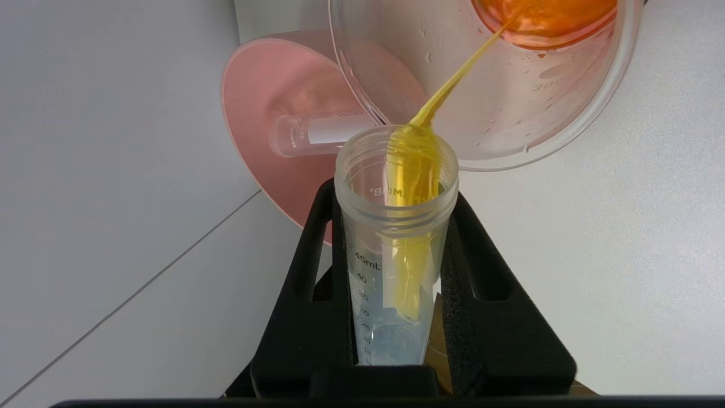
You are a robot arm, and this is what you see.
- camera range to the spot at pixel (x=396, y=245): 3.9 in
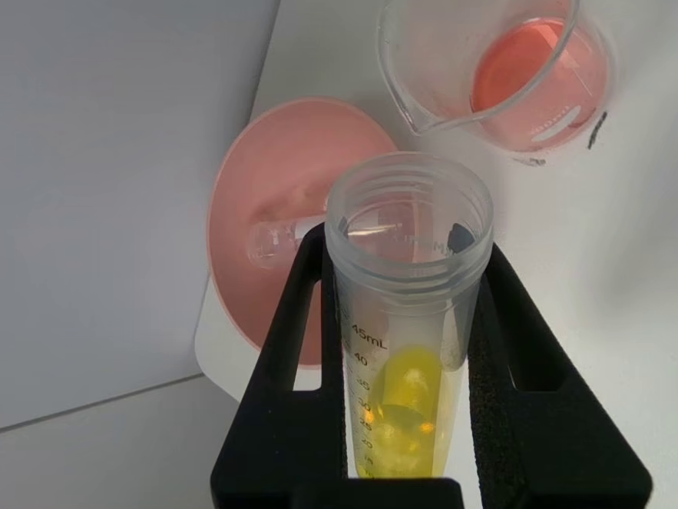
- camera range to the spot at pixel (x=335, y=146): 12.2 in
